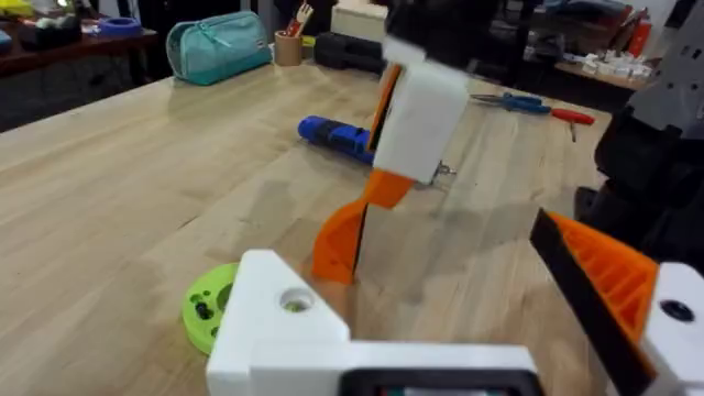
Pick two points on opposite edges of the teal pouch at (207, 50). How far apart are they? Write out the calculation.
Physical size ~ 20.1 cm
Endpoints: (167, 58), (266, 40)
Size in the image = sqrt((266 - 167)**2 + (58 - 40)**2) = 101 px
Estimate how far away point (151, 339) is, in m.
0.310
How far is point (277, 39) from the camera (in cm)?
84.2
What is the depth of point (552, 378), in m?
0.322
